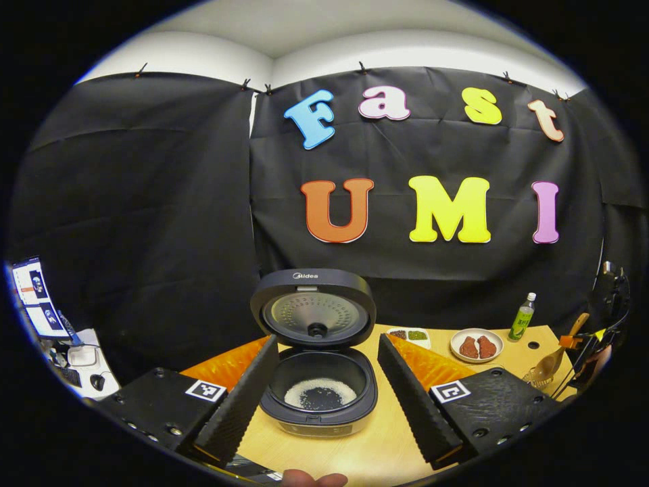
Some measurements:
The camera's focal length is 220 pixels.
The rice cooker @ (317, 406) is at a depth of 327 mm.
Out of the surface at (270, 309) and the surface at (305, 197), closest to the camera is the surface at (270, 309).
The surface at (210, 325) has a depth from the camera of 827 mm.
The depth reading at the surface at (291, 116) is 858 mm.
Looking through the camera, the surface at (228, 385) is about 73 mm away.
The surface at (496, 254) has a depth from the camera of 625 mm.
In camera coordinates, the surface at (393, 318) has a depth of 814 mm.
